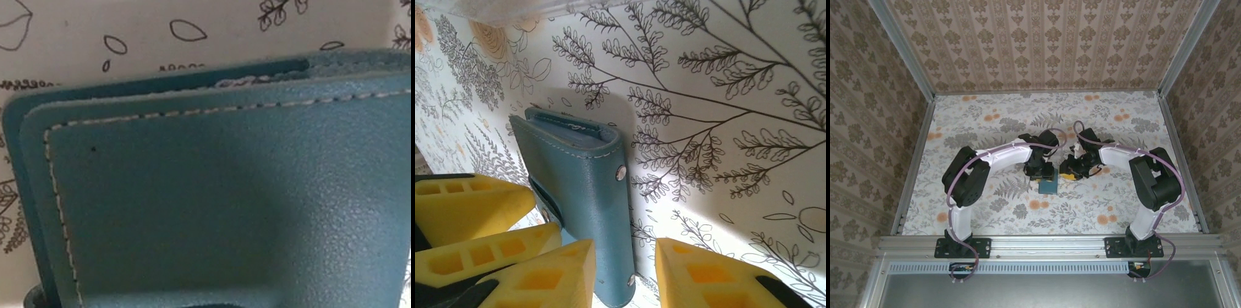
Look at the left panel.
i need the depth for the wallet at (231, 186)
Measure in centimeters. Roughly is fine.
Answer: 8 cm
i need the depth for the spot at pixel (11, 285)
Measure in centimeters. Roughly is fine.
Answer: 10 cm
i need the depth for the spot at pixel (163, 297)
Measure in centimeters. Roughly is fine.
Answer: 8 cm
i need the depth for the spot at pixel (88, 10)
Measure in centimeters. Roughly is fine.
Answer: 8 cm
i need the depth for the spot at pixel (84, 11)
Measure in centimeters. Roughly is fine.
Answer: 8 cm
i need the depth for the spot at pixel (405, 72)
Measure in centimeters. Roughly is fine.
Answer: 8 cm
